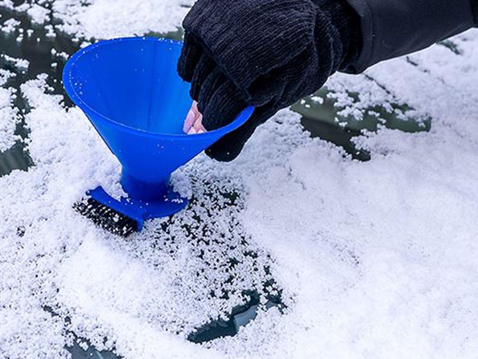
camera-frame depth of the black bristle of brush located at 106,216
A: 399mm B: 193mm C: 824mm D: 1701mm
C: 824mm
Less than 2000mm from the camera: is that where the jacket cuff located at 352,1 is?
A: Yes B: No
A: Yes
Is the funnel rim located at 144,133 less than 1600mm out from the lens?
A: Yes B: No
A: Yes
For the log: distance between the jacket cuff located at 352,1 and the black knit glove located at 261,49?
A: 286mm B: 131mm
B: 131mm
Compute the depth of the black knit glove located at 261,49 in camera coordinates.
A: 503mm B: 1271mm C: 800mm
C: 800mm
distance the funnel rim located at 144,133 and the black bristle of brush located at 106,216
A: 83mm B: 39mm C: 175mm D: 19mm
A: 83mm
